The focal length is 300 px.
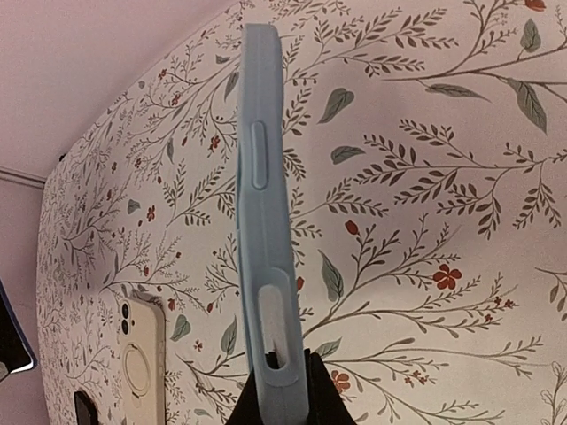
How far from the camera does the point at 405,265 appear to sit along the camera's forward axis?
15.7cm

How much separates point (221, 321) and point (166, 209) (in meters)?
0.128

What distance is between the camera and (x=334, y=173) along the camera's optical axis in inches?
7.56

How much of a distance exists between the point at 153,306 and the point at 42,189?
761mm

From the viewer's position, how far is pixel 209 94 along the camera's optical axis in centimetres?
28.2

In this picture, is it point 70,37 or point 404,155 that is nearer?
point 404,155

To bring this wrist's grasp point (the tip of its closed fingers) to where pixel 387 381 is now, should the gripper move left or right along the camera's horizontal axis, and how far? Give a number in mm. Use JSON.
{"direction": "right", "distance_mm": 57}

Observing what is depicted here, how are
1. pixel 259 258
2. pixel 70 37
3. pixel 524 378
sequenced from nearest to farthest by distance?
pixel 259 258 → pixel 524 378 → pixel 70 37

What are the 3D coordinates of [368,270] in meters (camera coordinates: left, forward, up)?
(-0.048, 0.169, -0.034)

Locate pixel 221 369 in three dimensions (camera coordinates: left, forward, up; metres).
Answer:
(0.050, 0.212, -0.125)

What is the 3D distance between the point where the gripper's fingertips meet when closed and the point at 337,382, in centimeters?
9.3

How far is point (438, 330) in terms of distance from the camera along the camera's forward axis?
139mm

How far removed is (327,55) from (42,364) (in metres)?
0.867

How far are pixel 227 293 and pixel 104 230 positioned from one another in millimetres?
247

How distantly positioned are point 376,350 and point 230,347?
0.367 feet

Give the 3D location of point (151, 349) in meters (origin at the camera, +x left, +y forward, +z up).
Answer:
(0.126, 0.247, -0.131)

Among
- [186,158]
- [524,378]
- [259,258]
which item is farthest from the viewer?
[186,158]

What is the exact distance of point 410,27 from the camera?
177mm

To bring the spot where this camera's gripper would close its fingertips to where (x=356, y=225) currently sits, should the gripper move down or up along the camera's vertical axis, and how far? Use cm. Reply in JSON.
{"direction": "up", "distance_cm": 4.4}

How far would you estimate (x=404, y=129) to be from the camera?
0.171 meters

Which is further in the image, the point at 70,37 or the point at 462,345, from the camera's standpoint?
the point at 70,37

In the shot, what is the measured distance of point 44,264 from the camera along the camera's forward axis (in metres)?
0.549

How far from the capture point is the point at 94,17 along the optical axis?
289mm

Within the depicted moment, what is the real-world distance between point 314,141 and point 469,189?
10.6 centimetres

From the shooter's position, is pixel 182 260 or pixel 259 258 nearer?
pixel 259 258

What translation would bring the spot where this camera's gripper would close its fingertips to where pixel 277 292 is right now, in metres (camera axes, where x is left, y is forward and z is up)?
(0.003, -0.030, 0.035)

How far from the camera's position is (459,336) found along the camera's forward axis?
133 mm
